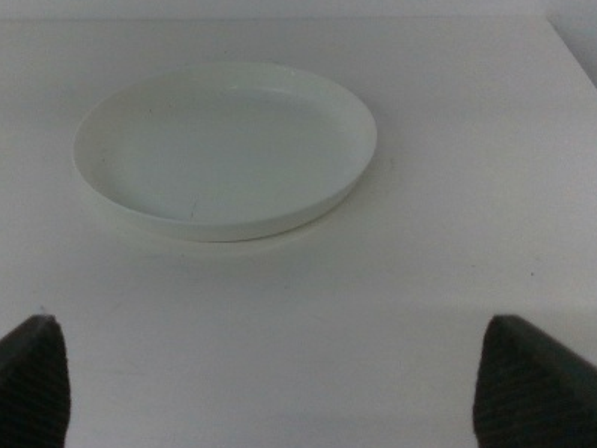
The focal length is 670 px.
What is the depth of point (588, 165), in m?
0.405
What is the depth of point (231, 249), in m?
0.355
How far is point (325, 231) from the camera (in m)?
0.364
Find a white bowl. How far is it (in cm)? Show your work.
Pixel: (225, 147)
Opposite edges: (74, 152), (374, 152)
Size in the image = 374 − 74 = 300 px
Real size ≈ 17.9 cm
Depth = focal length × real size / size in the image = 670 × 17.9 / 300 = 40.0 cm
